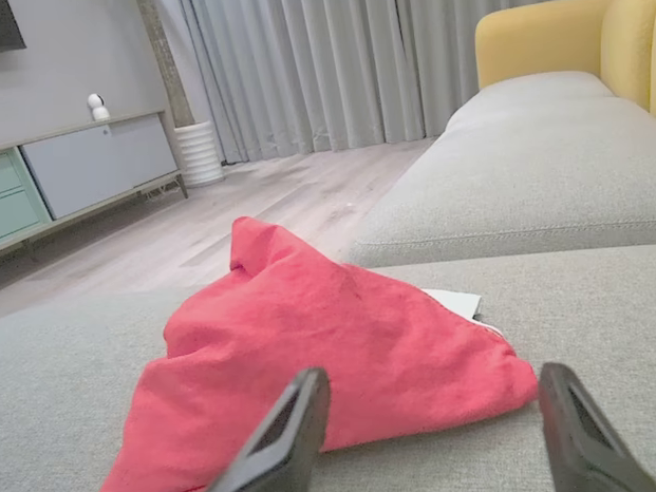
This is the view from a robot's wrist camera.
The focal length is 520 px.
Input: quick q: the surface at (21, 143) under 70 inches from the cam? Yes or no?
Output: No
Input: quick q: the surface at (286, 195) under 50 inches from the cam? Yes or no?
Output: No
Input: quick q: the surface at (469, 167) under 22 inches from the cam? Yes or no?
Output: No
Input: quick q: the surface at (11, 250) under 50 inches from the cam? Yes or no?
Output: No
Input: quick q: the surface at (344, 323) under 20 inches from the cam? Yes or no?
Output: Yes
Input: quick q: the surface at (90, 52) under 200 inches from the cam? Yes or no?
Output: Yes
